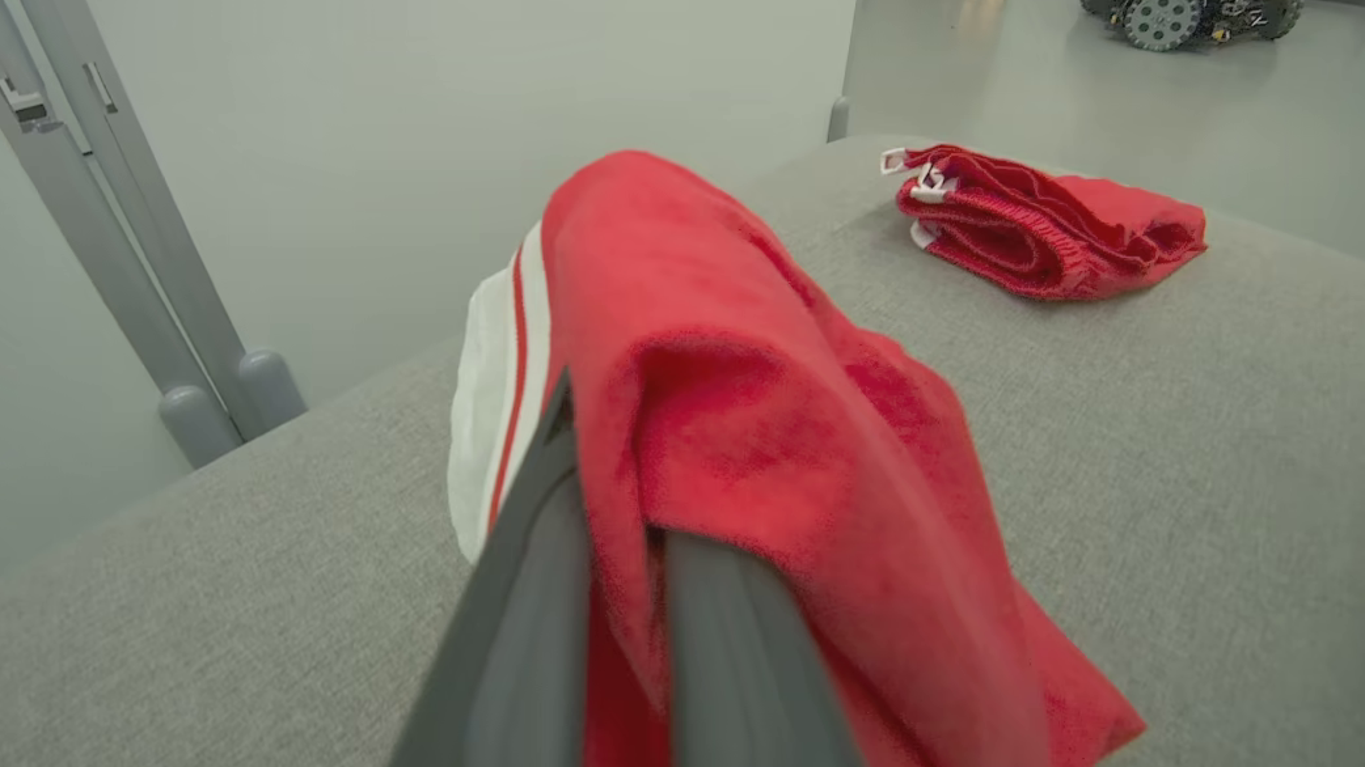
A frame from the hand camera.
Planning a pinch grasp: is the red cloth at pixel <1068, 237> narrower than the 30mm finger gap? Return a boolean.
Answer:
false
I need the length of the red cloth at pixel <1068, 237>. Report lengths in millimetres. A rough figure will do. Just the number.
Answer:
173
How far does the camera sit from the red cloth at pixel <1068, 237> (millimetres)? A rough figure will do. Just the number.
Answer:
339
